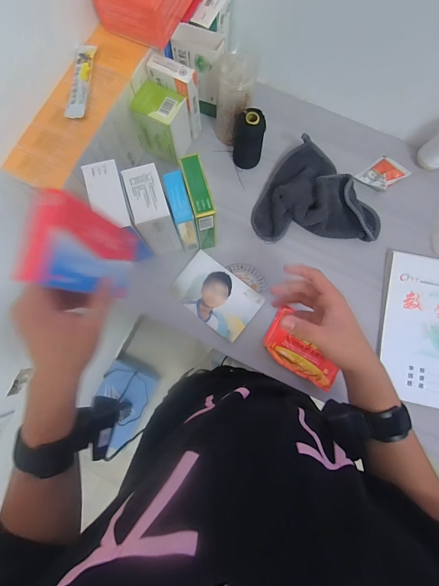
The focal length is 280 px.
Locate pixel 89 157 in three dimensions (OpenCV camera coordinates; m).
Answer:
(-0.196, -0.205, 0.422)

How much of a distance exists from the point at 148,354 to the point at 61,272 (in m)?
1.132

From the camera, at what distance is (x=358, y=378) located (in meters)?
0.337

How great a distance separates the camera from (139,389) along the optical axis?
1.235 meters

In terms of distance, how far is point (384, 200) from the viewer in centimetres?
54.8

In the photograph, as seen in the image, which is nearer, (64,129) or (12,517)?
(12,517)

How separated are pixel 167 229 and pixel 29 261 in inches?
8.85

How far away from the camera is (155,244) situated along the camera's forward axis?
460mm

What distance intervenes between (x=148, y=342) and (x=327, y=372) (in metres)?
0.978

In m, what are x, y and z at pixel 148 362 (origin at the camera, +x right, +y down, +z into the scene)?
(-0.329, 0.318, 1.327)

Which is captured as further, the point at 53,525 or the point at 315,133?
the point at 315,133

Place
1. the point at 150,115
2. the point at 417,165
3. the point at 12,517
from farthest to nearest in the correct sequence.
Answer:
1. the point at 417,165
2. the point at 150,115
3. the point at 12,517

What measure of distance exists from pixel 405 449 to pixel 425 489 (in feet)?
0.152

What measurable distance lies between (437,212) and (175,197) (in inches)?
20.34

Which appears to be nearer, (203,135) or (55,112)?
(55,112)

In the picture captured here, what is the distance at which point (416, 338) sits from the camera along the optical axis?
0.506 metres

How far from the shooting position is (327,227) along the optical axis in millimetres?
522

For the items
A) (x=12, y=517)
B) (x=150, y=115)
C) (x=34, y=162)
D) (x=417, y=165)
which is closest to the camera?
(x=12, y=517)

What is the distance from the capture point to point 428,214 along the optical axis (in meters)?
0.549

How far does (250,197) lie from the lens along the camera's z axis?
548 mm

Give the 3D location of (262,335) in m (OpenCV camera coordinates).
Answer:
(0.076, 0.074, 0.500)

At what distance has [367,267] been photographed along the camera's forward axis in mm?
540

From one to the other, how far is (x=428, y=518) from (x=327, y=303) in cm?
23.4
